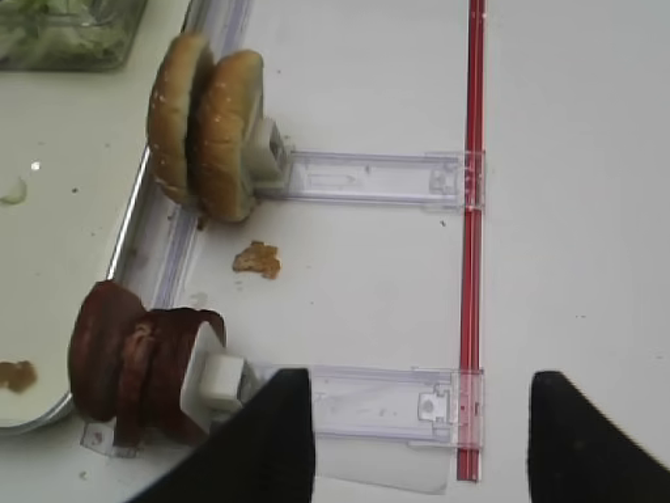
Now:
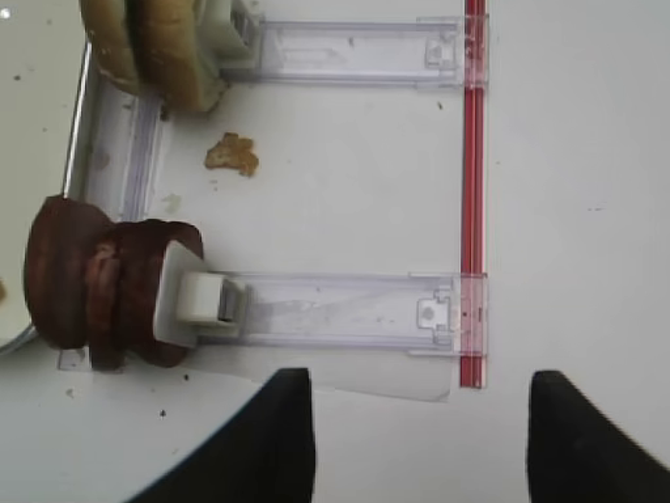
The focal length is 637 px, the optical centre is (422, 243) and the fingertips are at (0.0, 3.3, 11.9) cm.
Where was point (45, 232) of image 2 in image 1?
[92, 311]
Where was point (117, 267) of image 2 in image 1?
[151, 345]
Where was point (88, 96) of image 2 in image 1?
[138, 201]
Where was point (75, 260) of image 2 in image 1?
[114, 338]
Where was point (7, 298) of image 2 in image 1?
[36, 381]
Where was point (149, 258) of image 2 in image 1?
[182, 337]
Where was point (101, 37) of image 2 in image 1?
[162, 150]
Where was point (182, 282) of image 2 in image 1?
[207, 362]
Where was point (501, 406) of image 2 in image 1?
[497, 500]
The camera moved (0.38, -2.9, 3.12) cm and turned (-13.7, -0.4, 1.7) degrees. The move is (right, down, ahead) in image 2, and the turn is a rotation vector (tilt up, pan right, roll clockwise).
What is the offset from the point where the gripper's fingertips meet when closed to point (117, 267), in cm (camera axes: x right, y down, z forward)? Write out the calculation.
In image 1: (151, 345)
Lens distortion: small
With the camera's turn undone = (151, 345) rotated by (13.7, 0.4, -1.7) degrees = (160, 199)
Disparity in y = 199 - 267 = -68 px
Pixels from centre = 199 - 243 = -44 px
Depth = (focal length * move down - pixels from centre * move ahead) / disparity = (637 * (-2.9) - (-44) * 3.12) / (-68) = (-1847.3 - (-137.28)) / (-68) = -1710.02 / (-68) = 25.1 cm
Right of the camera = (x - centre x) * depth / focal length = (117 - 422) * 25.1 / 637 = -12.0 cm
Down from the camera = (y - centre y) * depth / focal length = (267 - 243) * 25.1 / 637 = 0.9 cm
From the fingertips = (right, down, depth) - fingertips = (-12.0, 0.9, 25.1) - (0.0, 3.3, 11.9) = (-12.0, -2.4, 13.2) cm
If I closed now, would that point be between the fingertips? no
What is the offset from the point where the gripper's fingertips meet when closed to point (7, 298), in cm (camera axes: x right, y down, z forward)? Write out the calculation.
In image 1: (36, 381)
Lens distortion: small
With the camera's turn undone = (36, 381) rotated by (13.7, 0.4, -1.7) degrees = (53, 237)
Disparity in y = 237 - 298 = -61 px
Pixels from centre = 237 - 243 = -6 px
Depth = (focal length * move down - pixels from centre * move ahead) / disparity = (637 * (-2.9) - (-6) * 3.12) / (-61) = (-1847.3 - (-18.72)) / (-61) = -1828.58 / (-61) = 30.0 cm
Right of the camera: about -19.3 cm
Down from the camera: about 2.5 cm
From the fingertips = (right, down, depth) - fingertips = (-19.3, 2.5, 30.0) - (0.0, 3.3, 11.9) = (-19.3, -0.8, 18.1) cm
If I closed now, would that point be between the fingertips? no
